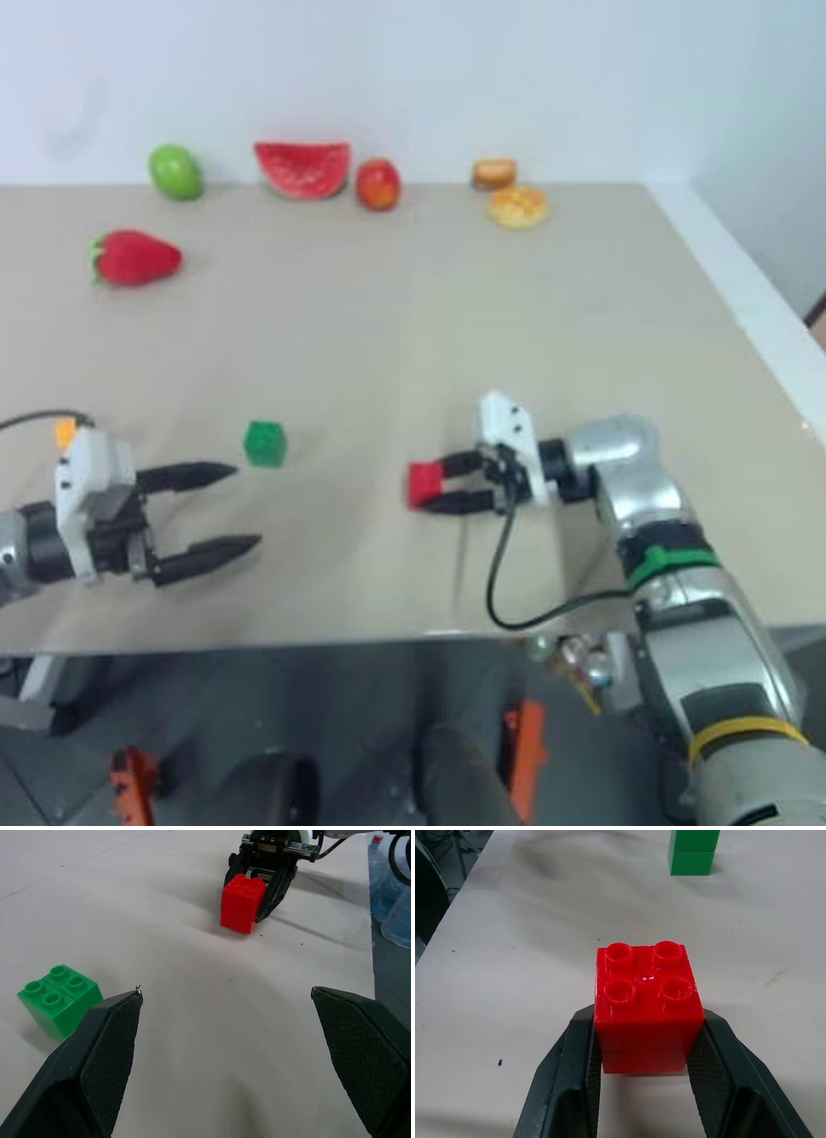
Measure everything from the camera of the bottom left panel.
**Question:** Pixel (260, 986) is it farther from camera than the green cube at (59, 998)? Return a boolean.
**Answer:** true

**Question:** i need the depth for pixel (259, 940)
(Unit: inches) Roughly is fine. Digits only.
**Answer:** 10

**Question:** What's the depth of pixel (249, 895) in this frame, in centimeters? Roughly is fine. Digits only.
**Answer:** 22

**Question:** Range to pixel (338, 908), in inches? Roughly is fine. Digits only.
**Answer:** 12

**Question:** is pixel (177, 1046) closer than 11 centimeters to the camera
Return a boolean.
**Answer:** false

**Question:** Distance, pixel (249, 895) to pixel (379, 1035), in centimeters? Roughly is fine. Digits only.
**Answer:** 18

